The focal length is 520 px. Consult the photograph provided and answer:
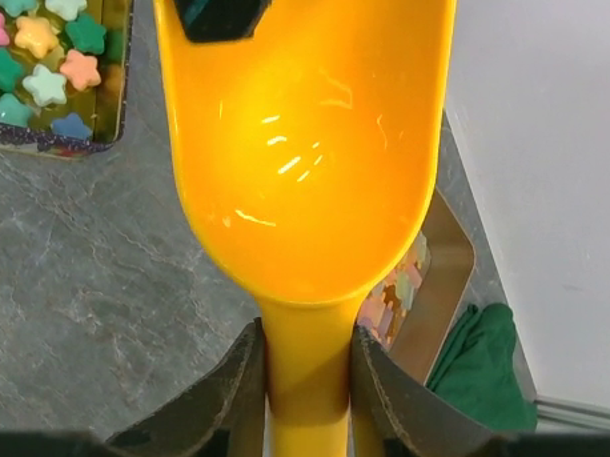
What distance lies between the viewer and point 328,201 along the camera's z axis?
12.4cm

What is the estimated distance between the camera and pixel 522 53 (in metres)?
0.54

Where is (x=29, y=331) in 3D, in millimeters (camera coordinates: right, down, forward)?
(-166, 62, 311)

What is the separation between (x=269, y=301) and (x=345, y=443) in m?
0.05

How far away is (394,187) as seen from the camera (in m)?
0.12

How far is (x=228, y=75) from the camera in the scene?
0.368ft

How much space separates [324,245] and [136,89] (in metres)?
0.29

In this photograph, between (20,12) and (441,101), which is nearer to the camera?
(441,101)

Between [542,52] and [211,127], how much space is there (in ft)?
1.68

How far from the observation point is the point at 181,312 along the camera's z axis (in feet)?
1.24

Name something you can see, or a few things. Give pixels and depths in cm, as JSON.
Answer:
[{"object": "yellow plastic scoop", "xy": [305, 139], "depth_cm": 12.2}]

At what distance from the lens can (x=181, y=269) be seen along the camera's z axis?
38.0 cm

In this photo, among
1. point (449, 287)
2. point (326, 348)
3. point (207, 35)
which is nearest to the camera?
point (207, 35)

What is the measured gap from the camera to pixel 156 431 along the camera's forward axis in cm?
7.4

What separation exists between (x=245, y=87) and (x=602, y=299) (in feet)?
2.10

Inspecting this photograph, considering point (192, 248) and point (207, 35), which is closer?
point (207, 35)

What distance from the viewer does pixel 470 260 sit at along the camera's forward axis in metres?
0.53

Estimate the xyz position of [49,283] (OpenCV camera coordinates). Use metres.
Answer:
(-0.157, 0.034, 0.321)
